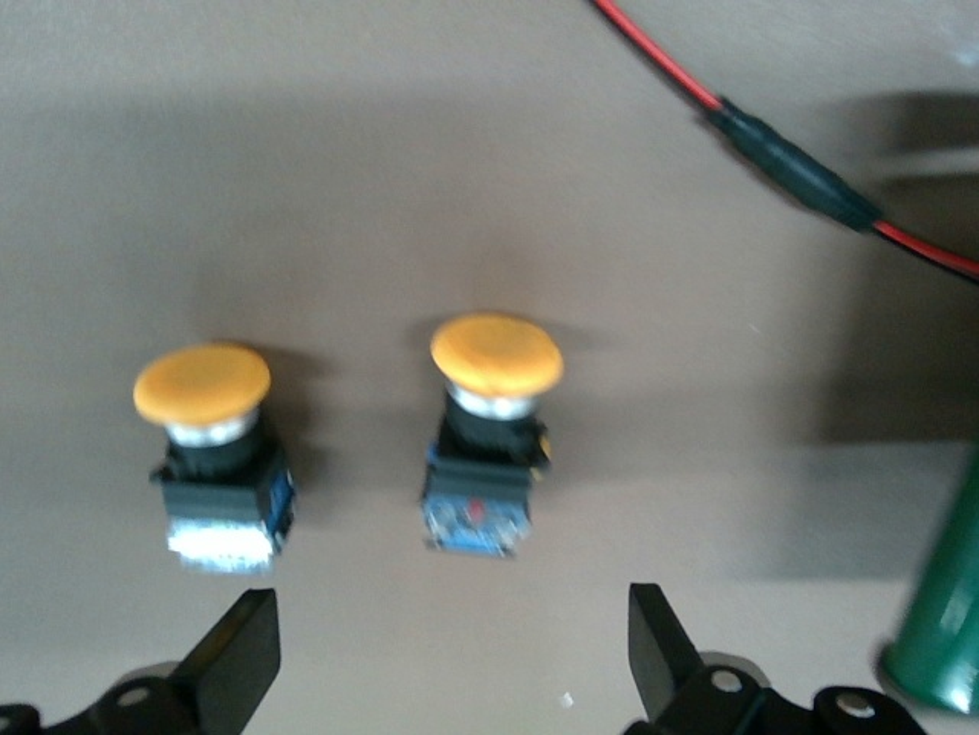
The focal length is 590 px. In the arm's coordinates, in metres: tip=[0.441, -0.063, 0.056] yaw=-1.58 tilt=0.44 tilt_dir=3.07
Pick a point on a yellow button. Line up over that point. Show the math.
Yellow button: pixel (205, 383)
Spot straight below the gripper: (465, 508)
Error right in the picture ~ -0.078 m
Error up in the picture ~ 0.044 m
Picture right, in the arm's axes = (cos(yaw), sin(yaw)) = (cos(-1.58), sin(-1.58)) = (-0.009, -1.000)
Picture up, in the arm's axes = (-sin(yaw), cos(yaw)) = (1.000, -0.009)
Move = error right * picture right + error up * picture up = -0.078 * (-0.009, -1.000) + 0.044 * (1.000, -0.009) = (0.045, 0.078) m
Goal = tip + move = (0.441, -0.063) + (0.045, 0.078) = (0.486, 0.015) m
Distance to move = sqrt(0.045**2 + 0.078**2) = 0.090 m
Lined up before the move (within 0.02 m)? 0.090 >= 0.02, so no
